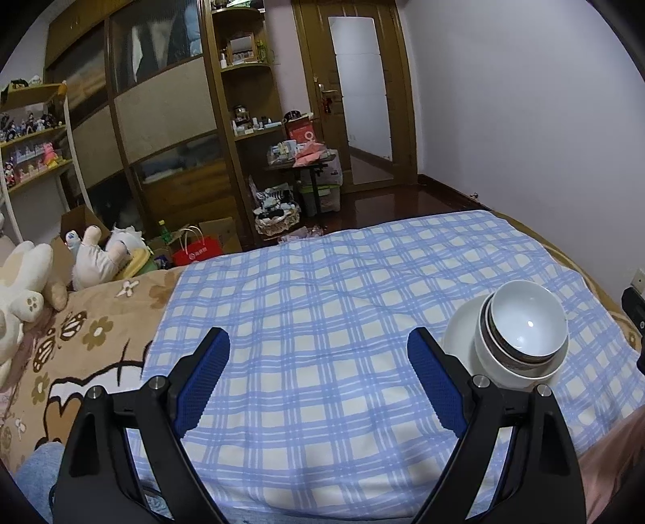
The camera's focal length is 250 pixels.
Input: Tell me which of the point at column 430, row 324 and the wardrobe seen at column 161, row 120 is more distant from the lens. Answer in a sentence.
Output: My answer is the wardrobe seen at column 161, row 120.
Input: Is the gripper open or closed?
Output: The gripper is open.
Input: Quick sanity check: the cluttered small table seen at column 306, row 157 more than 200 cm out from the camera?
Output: No
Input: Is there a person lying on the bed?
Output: No, there is not.
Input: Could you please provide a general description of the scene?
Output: The photo shows a bedroom in which a checked cloth is spread over a bed, with stacked dishes resting on it. Plush toys and assorted belongings are gathered along the left side, in front of a large wardrobe with shelving. A wooden door with a pale panel stands at the back, beside a plain light-coloured wall.
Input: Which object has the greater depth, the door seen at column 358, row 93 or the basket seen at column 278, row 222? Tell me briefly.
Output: Probably the door.
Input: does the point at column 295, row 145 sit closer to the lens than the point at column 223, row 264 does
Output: No
